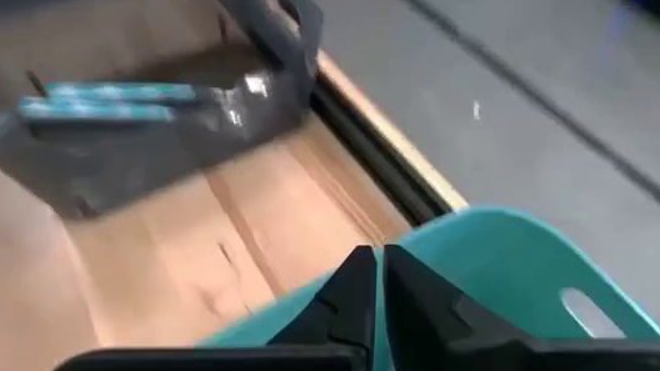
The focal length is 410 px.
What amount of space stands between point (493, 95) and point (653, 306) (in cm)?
91.9

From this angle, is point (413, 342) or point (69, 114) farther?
point (69, 114)

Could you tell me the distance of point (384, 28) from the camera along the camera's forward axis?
1873mm

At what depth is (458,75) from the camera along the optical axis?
170.1cm

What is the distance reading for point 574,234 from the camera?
4.181 ft

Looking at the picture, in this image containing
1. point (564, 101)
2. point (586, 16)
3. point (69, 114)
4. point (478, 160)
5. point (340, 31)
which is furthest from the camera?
point (586, 16)

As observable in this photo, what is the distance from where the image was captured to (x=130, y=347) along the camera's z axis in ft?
0.682

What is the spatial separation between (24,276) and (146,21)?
0.231 metres

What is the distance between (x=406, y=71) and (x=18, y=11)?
156.0cm

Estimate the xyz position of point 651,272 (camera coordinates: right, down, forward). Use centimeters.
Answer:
(99.3, 27.0, 120.5)

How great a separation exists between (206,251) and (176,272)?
20mm

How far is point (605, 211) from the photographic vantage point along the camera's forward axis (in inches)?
52.38

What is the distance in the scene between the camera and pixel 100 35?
1.118 feet

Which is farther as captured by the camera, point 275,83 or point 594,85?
point 594,85

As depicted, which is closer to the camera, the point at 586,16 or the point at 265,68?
the point at 265,68

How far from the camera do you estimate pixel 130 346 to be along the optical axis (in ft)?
0.682

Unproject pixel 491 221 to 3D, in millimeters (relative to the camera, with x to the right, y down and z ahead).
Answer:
(70, 16, 174)

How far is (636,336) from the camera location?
150 mm

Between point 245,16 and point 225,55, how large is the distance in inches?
1.39

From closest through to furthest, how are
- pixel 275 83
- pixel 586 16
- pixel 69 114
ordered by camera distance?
pixel 275 83, pixel 69 114, pixel 586 16

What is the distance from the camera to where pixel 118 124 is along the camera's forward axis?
0.943 ft

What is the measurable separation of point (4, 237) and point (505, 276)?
0.912ft

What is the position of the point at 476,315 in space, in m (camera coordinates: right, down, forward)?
(0.024, 0.022, 0.066)
